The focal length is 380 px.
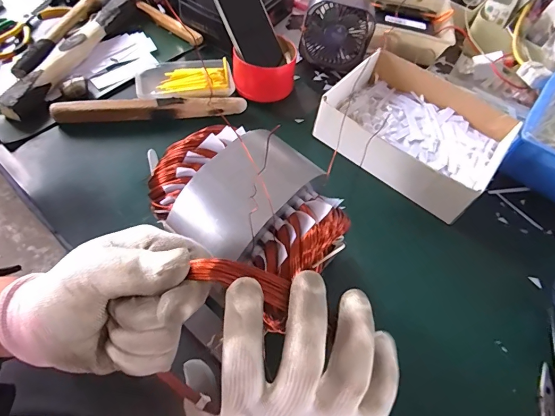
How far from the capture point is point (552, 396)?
435mm

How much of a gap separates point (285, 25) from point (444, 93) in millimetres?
349

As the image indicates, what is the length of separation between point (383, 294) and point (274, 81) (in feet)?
1.16

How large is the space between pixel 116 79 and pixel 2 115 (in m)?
0.17

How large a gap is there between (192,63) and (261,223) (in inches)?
17.91

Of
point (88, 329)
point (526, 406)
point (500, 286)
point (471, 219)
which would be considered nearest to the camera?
point (88, 329)

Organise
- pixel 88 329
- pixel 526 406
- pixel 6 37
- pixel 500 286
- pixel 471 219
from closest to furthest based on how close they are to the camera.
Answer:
pixel 88 329 < pixel 526 406 < pixel 500 286 < pixel 471 219 < pixel 6 37

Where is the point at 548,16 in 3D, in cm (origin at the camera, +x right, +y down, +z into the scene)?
(48.3, -34.2, 68.0)

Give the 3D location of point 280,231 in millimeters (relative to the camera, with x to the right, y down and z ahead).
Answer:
(2, 18, 304)

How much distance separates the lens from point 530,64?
2.086ft

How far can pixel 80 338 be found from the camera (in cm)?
22.7

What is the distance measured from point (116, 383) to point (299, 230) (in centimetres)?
37.1

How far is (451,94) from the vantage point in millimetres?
590

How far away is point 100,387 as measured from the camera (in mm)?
502

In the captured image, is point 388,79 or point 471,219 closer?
point 471,219

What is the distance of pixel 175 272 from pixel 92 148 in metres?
0.43

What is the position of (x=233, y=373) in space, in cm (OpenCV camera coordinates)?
(-2.3, 8.6, 20.8)

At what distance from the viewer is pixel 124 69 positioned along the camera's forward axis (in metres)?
0.62

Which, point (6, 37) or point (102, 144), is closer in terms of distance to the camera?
point (102, 144)

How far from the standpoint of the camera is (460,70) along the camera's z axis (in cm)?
72.2

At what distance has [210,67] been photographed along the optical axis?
62.7 centimetres

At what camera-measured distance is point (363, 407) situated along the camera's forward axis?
0.23m

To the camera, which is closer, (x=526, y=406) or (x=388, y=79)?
(x=526, y=406)
